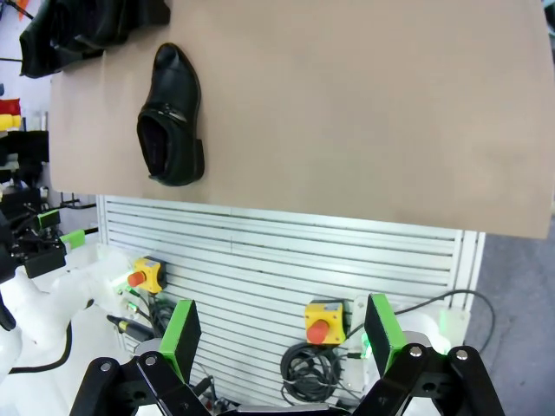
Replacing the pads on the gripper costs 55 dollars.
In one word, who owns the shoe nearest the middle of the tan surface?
Unknown

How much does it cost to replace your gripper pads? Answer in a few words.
55 dollars

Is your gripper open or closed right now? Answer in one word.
Open

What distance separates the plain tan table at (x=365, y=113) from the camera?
Roughly 418 millimetres

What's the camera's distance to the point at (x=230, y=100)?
Roughly 500 millimetres

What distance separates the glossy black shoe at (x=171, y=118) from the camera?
Roughly 466 millimetres

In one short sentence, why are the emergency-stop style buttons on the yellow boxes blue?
Those buttons are red, not blue.

